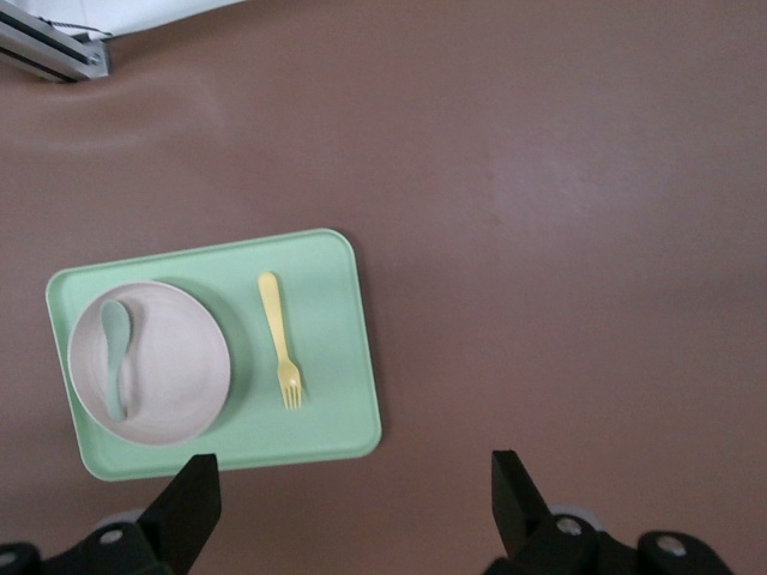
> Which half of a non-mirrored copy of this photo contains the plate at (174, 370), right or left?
left
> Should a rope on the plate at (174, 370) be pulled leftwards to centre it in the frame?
no
